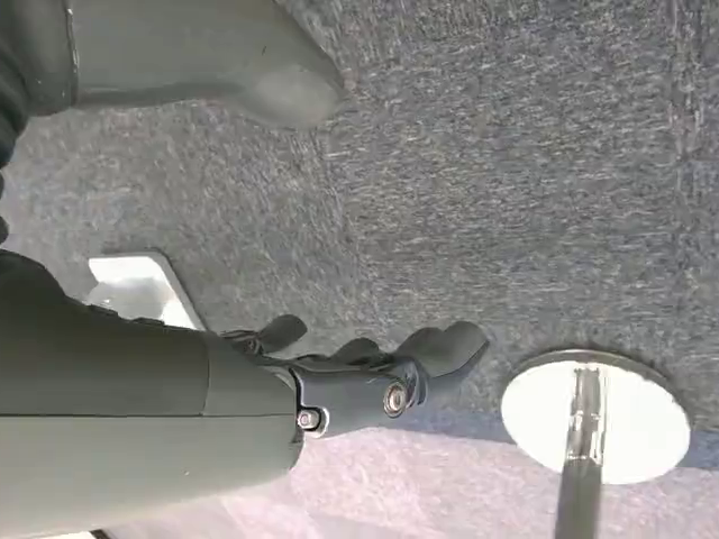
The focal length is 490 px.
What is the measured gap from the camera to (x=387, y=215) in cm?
26.4

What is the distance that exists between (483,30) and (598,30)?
1.72 inches

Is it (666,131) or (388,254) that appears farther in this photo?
(388,254)

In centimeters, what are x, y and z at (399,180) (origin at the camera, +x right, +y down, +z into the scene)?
(2.0, -4.6, 25.0)

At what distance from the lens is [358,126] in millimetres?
243

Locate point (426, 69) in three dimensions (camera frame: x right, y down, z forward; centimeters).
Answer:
(3.0, -8.9, 21.7)

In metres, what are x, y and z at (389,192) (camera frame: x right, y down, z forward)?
(0.016, -0.040, 0.257)

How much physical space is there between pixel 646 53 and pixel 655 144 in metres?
0.036

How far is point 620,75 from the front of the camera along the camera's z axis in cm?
19.0

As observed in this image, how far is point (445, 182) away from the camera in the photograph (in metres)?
0.241

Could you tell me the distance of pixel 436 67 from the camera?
0.707 feet

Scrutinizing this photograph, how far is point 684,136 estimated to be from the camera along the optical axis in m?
0.192

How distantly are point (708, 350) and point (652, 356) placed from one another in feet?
0.078

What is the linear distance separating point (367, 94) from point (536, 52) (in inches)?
3.00

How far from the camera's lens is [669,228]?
212mm

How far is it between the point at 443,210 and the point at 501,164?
3.8 cm

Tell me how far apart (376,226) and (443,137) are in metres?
0.063

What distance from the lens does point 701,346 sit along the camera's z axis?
0.768ft

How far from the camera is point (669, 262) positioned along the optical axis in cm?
21.9
